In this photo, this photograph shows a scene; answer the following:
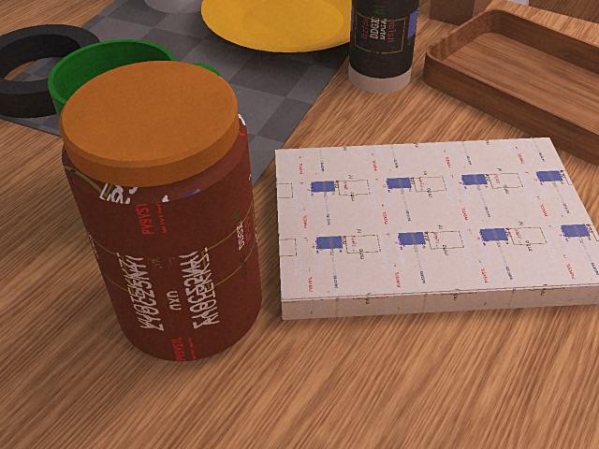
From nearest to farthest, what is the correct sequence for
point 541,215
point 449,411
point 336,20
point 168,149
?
point 168,149
point 449,411
point 541,215
point 336,20

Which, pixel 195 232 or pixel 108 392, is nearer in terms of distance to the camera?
pixel 195 232

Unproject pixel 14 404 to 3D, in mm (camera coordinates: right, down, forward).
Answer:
(-159, 100, 369)

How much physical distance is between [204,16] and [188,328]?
36.6 cm

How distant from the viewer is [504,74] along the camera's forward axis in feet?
1.913

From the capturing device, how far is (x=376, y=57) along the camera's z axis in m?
0.547

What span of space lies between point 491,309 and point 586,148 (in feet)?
0.562

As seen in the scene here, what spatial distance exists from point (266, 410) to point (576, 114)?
1.173 feet

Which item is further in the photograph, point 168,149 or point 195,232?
point 195,232

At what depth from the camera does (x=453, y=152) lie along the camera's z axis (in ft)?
1.590

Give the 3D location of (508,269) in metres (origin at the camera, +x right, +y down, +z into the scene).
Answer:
(0.128, 0.028, 0.406)

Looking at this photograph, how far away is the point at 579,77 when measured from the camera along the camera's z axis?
0.578 meters

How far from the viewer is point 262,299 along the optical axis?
41.7cm

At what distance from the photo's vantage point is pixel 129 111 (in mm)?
303

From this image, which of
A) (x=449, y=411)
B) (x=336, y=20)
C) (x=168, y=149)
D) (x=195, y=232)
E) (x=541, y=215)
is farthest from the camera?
(x=336, y=20)

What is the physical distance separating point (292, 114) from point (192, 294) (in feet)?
0.821

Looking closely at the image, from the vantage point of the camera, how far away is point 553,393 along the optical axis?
14.50 inches

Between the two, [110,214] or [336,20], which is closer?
[110,214]

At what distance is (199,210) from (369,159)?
0.676 ft

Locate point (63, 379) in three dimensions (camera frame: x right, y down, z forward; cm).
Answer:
(-13.5, 8.9, 37.9)

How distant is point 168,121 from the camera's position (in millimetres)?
298

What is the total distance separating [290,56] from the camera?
61.1 cm

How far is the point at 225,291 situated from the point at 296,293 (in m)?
0.059
